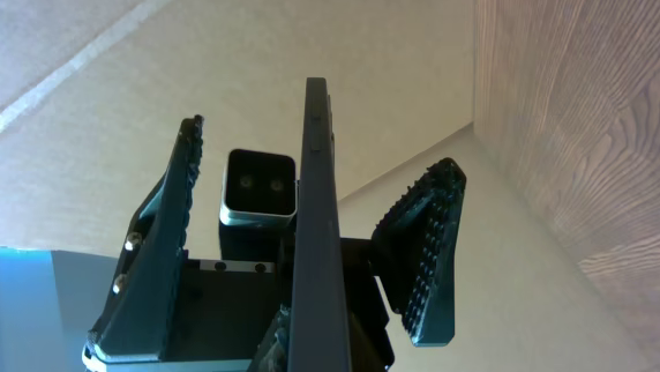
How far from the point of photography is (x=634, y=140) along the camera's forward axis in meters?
0.392

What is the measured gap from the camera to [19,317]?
2.126m

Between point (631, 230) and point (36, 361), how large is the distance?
2695 millimetres

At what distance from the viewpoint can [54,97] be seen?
38.2 cm

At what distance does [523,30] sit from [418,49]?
15.3 cm

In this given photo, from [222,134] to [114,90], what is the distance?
16.1 cm

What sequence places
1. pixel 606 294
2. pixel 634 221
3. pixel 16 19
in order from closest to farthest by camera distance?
pixel 16 19 → pixel 634 221 → pixel 606 294

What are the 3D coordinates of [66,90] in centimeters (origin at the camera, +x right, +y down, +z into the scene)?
(-27.0, -9.7, 38.1)

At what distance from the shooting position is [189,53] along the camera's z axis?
41.1 centimetres

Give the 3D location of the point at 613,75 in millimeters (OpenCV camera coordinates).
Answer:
(278, -108, 366)

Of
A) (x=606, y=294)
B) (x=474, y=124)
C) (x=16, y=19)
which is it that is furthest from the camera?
(x=474, y=124)

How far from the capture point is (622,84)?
0.362m

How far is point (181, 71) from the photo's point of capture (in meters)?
0.425

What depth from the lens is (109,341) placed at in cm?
12.1

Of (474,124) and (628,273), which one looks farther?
(474,124)

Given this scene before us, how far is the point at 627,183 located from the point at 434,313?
17.15 inches

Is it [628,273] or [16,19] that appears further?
[628,273]

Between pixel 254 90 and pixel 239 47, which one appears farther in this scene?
pixel 254 90

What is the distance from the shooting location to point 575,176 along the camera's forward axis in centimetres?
56.5

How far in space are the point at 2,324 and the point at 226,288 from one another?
2779 millimetres

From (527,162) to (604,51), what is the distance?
38.3 centimetres

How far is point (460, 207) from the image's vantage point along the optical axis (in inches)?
5.65

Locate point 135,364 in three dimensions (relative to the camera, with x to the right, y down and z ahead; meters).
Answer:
(-0.067, 0.062, 0.127)
